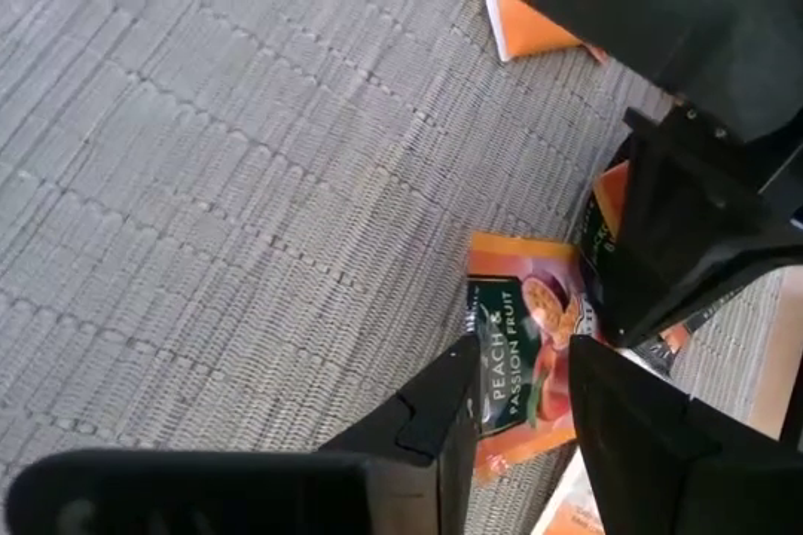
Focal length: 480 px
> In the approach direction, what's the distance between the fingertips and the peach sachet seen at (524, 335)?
~0.038 meters.
